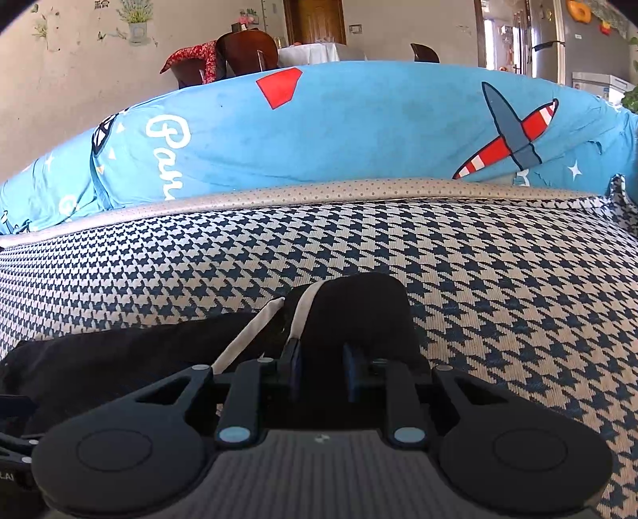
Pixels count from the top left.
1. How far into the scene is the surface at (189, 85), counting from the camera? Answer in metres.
1.360
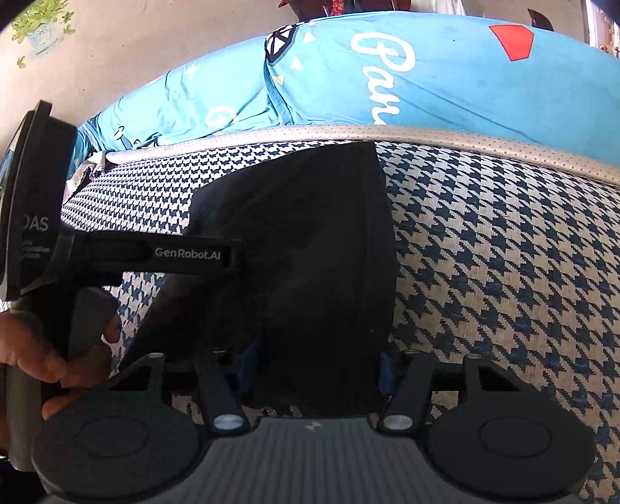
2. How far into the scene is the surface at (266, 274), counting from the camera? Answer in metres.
0.181
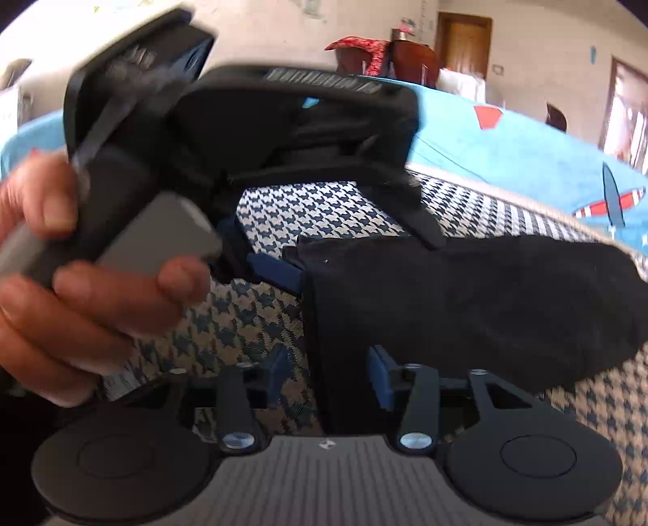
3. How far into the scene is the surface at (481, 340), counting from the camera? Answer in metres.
0.193
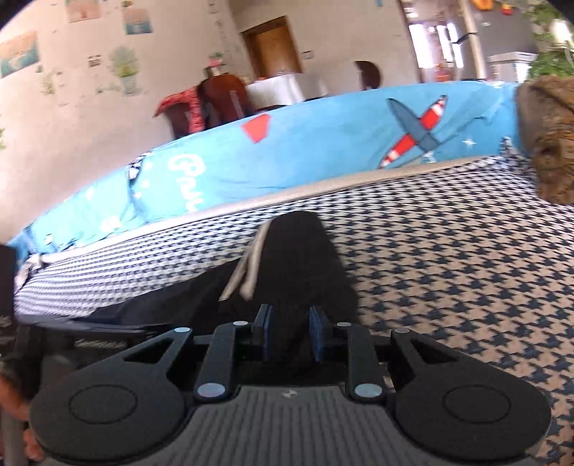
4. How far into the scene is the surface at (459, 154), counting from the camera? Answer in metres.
0.417
